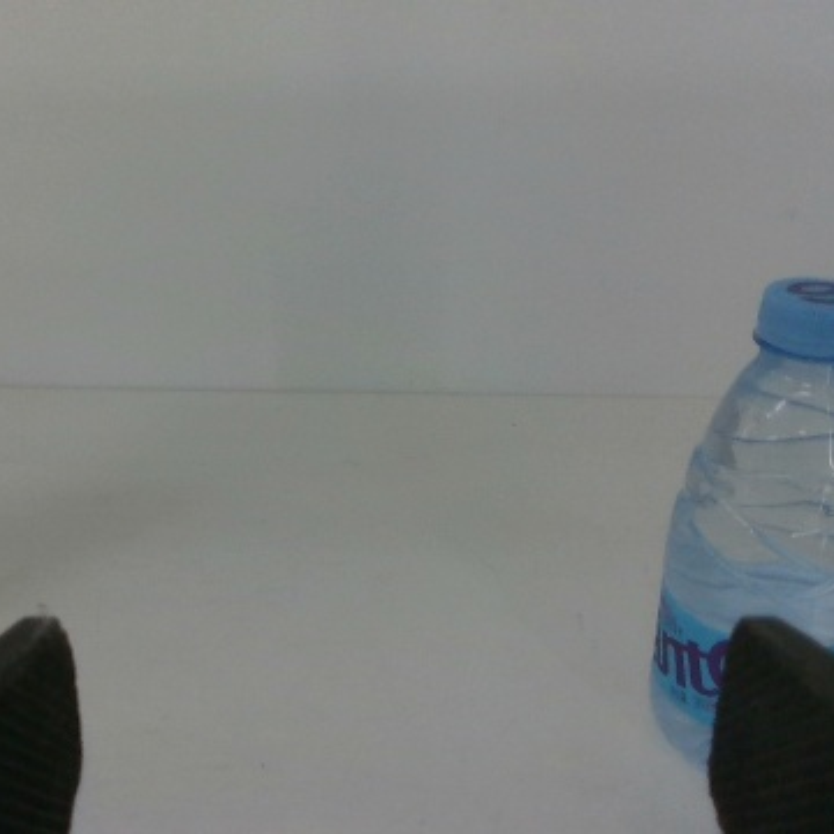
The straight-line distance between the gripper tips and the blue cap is 22 centimeters.
